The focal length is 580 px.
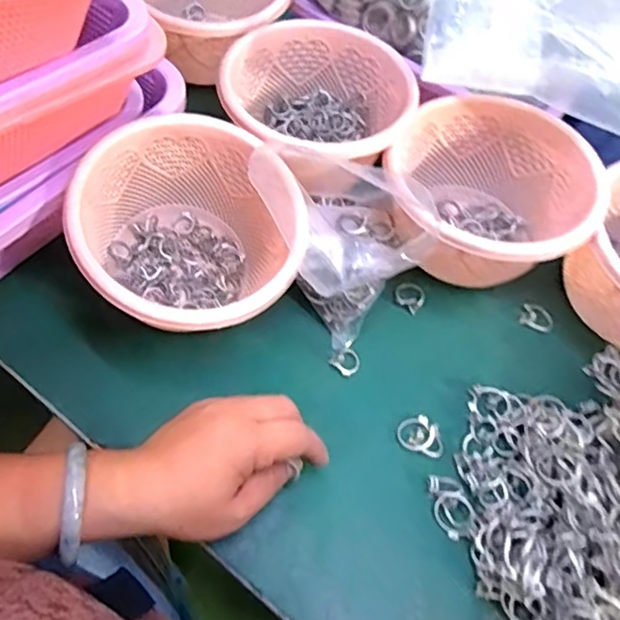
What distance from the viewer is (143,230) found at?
41.6cm

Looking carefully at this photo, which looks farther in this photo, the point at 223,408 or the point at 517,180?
the point at 517,180

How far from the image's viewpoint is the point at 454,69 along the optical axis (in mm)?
385

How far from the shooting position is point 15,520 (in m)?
0.300

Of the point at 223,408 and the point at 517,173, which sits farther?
the point at 517,173

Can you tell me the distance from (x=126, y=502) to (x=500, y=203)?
1.228 feet

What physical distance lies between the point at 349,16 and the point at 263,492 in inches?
15.11

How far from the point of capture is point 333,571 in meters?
0.365

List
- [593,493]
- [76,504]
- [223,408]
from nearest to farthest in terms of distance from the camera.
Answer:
[76,504] < [223,408] < [593,493]

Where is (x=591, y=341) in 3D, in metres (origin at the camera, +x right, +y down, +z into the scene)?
(0.211, 0.022, 0.467)

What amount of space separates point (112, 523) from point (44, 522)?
0.117 feet

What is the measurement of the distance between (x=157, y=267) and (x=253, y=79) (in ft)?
0.600

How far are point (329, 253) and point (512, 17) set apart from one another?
0.628 feet

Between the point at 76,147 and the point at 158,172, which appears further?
the point at 158,172

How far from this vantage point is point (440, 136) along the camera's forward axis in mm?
471

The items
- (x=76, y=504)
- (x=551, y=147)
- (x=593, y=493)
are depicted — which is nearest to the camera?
(x=76, y=504)

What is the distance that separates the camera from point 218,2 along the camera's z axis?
0.552 meters

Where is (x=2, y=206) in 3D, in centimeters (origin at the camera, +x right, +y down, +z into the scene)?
(-18.8, -6.3, 33.1)

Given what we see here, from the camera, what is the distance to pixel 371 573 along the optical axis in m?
0.368

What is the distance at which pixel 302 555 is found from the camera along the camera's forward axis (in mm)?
364

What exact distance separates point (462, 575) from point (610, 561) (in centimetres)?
8.1

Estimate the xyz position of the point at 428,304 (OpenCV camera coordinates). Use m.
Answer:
(0.089, -0.005, 0.457)

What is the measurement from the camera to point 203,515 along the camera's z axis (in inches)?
12.61
